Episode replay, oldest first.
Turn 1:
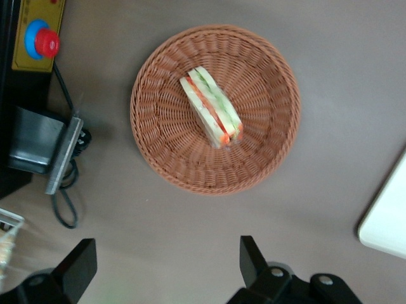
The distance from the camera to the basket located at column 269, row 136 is 47.1 cm.
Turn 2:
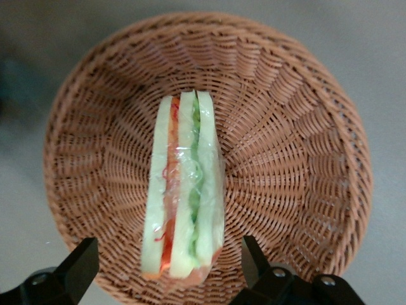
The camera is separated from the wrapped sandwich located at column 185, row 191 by 16.8 cm.
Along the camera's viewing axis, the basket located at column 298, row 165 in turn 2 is 23.5 cm out.
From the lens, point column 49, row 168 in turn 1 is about 44.7 cm away.
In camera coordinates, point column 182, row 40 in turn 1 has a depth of 39.4 cm.
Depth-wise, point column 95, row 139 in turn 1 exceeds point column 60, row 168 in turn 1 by 6.7 cm.
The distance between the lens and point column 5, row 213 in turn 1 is 53.2 cm.
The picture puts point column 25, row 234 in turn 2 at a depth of 33.3 cm.
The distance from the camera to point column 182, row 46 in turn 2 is 20.9 cm.
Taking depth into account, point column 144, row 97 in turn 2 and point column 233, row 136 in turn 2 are 9.8 cm apart.
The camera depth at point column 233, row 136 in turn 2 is 24.2 cm.
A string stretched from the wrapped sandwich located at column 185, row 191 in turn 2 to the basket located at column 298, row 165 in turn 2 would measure 12.4 cm.
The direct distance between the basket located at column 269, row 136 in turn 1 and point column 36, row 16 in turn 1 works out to 42.1 cm.
